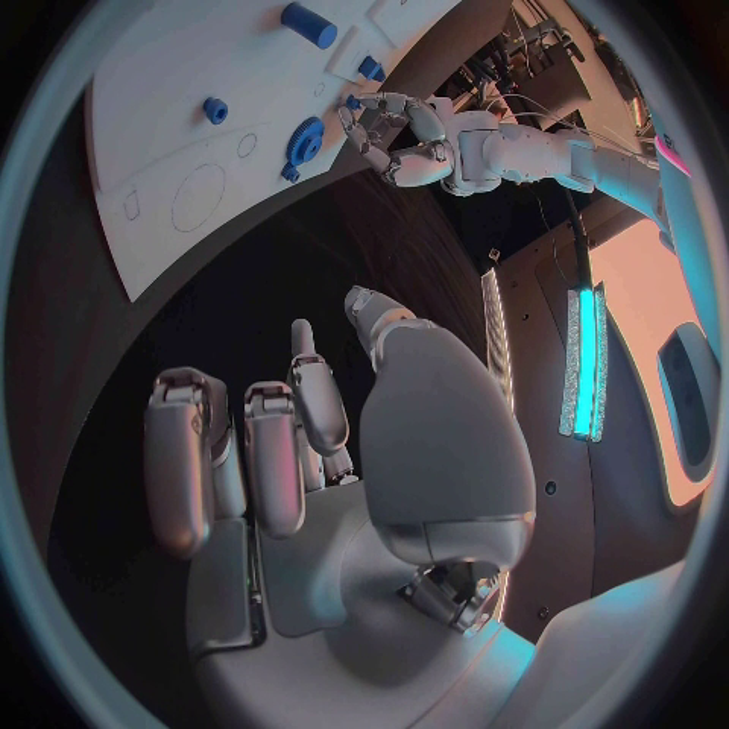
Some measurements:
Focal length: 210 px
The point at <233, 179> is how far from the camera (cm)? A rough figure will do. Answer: 16
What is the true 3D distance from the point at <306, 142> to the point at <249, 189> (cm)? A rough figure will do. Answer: 9
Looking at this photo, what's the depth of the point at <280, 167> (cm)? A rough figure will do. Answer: 21
